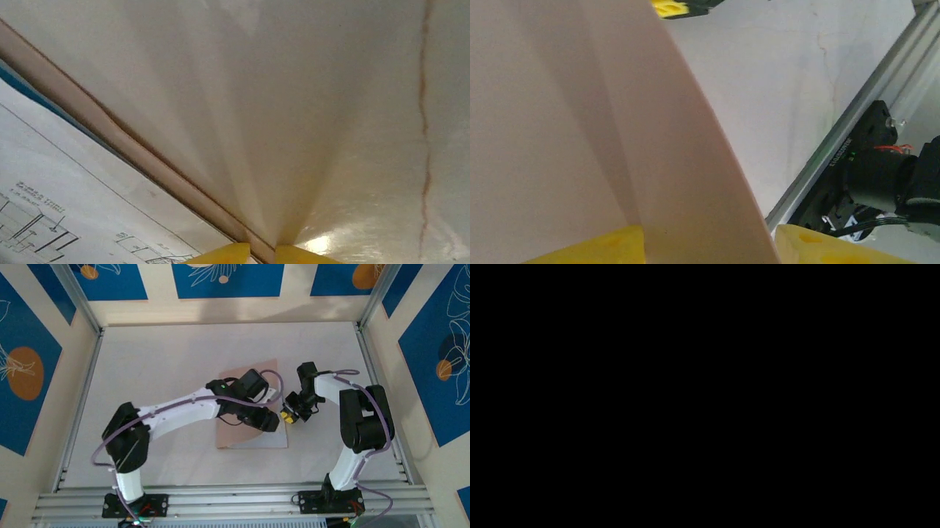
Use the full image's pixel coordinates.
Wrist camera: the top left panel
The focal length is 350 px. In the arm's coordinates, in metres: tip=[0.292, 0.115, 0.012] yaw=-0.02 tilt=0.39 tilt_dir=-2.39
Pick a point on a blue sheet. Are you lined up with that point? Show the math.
Blue sheet: pixel (7, 71)
Where the gripper would land: (265, 257)
Error right in the picture ~ -0.059 m
Error up in the picture ~ 0.049 m
Picture right, in the arm's axes = (cos(yaw), sin(yaw)) = (cos(-0.02), sin(-0.02)) = (1.000, -0.020)
Picture up, in the arm's axes = (-sin(yaw), cos(yaw)) = (0.020, 1.000)
Move = error right * picture right + error up * picture up = -0.059 * (1.000, -0.020) + 0.049 * (0.020, 1.000) = (-0.058, 0.050) m
New position = tip + move = (0.292, 0.115) + (-0.058, 0.050) = (0.234, 0.165) m
Length of the move = sqrt((-0.058)**2 + 0.050**2) = 0.077 m
Lined up (within 0.02 m)? 0.077 >= 0.02, so no
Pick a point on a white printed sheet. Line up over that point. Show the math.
White printed sheet: pixel (68, 215)
Where the gripper would land: (265, 257)
Error right in the picture ~ -0.065 m
Error up in the picture ~ -0.005 m (measured parallel to the ground, though from here the point appears above the landing spot)
Picture right, in the arm's axes = (cos(yaw), sin(yaw)) = (cos(-0.02), sin(-0.02)) = (1.000, -0.020)
Picture up, in the arm's axes = (-sin(yaw), cos(yaw)) = (0.020, 1.000)
Move = error right * picture right + error up * picture up = -0.065 * (1.000, -0.020) + (-0.005) * (0.020, 1.000) = (-0.065, -0.004) m
New position = tip + move = (0.292, 0.115) + (-0.065, -0.004) = (0.227, 0.111) m
Length of the move = sqrt((-0.065)**2 + (-0.004)**2) = 0.065 m
Lined up to begin with (within 0.02 m)? 0.065 >= 0.02, so no
